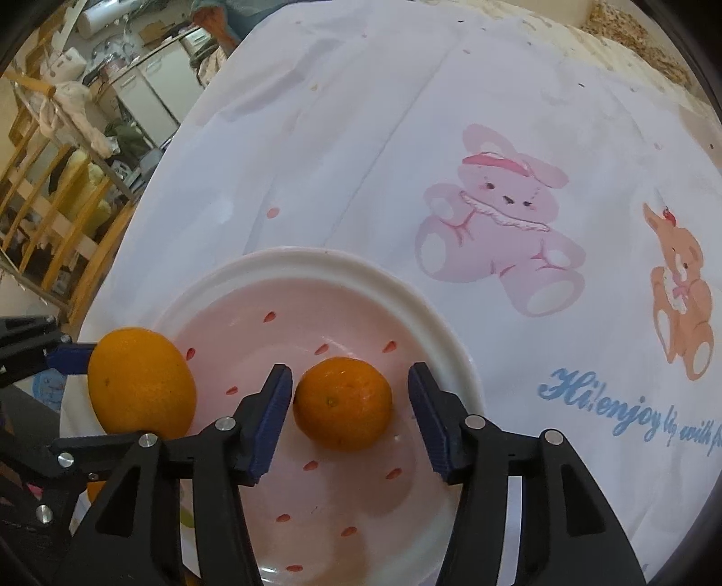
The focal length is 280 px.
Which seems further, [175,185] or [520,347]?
[175,185]

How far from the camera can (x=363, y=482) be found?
4.47 inches

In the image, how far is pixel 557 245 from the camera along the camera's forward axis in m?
0.131

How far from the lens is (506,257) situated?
0.138 m

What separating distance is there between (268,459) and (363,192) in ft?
0.529

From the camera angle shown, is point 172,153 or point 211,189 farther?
point 172,153

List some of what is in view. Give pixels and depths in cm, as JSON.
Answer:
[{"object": "small mandarin", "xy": [342, 403], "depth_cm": 10.4}, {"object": "pink strawberry-patterned plate", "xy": [406, 288], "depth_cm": 12.7}, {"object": "tablecloth", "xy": [451, 135], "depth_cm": 18.2}]

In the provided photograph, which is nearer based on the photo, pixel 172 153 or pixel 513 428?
pixel 513 428

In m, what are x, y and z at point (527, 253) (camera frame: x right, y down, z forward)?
(0.102, -0.027, 0.135)

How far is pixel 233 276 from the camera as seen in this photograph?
15.2 cm

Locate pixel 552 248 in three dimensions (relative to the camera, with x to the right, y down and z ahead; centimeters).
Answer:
(12.0, -3.1, 13.1)

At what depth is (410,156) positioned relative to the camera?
0.179 m

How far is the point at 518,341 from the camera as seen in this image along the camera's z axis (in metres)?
0.118

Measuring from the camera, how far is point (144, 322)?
0.162 meters

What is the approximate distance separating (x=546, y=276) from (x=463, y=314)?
0.184 ft

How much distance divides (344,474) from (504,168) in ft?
0.716

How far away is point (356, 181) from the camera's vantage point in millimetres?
180

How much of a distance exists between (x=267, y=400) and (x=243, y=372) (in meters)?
0.067
